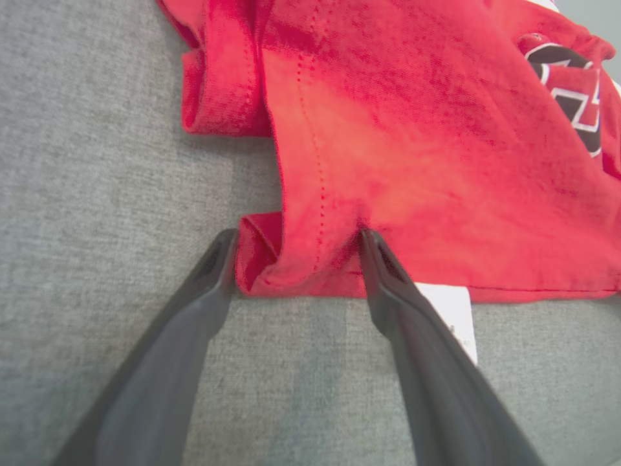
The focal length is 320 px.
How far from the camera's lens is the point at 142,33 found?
0.095 meters

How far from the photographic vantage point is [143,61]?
0.093m

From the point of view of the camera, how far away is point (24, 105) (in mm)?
74

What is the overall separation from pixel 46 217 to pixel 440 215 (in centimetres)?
12.9

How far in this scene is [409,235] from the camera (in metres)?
0.121

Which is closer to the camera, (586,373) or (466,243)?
(466,243)

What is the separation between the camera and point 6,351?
64 mm

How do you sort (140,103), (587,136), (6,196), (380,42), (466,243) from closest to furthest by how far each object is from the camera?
(6,196) → (140,103) → (380,42) → (466,243) → (587,136)

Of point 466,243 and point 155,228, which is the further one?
point 466,243

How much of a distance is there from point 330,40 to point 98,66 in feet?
0.241

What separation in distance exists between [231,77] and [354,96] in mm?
48

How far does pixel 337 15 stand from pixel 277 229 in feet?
0.243

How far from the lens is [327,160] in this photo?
95 mm

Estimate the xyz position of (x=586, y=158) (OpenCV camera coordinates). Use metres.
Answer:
(0.135, -0.036, 0.158)

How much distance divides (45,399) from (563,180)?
215 mm

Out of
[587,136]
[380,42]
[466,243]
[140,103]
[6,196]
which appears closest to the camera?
[6,196]

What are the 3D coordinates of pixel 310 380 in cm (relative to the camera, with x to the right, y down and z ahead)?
(0.0, 4.5, 9.8)

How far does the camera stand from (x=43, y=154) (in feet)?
0.245

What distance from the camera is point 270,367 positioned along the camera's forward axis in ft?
0.304

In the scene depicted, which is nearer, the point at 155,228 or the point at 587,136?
the point at 155,228

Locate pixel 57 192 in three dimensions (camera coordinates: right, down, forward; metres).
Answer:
(-0.064, -0.010, 0.075)

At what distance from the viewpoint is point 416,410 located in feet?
0.216

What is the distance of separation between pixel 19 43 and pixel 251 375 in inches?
4.47
